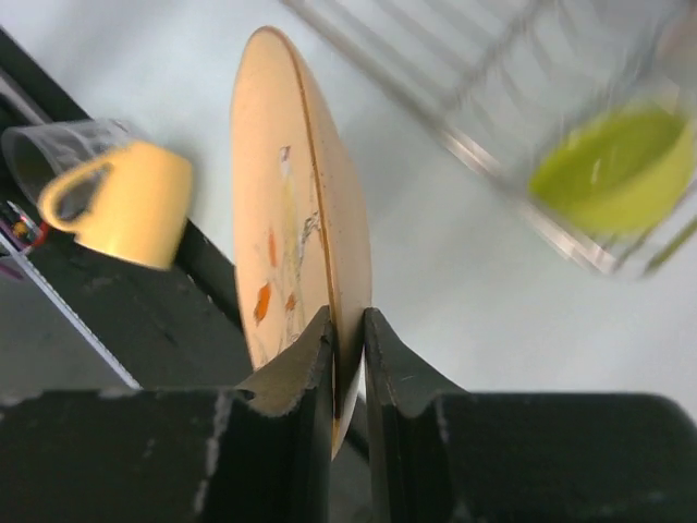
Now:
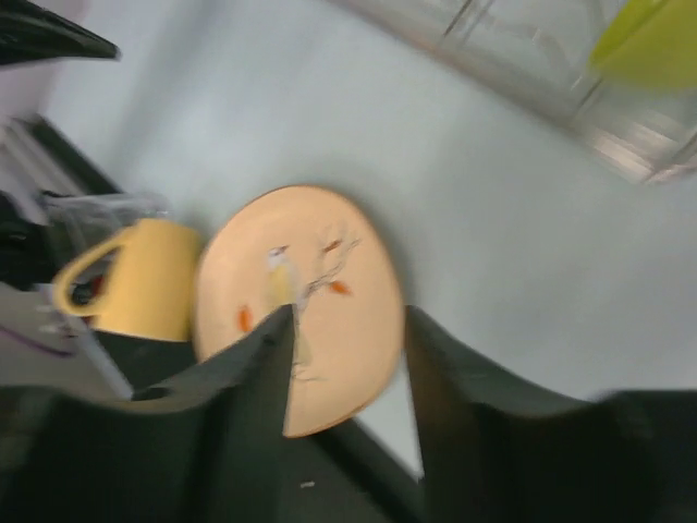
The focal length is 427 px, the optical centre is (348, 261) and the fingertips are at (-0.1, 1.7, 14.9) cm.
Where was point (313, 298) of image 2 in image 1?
[307, 243]
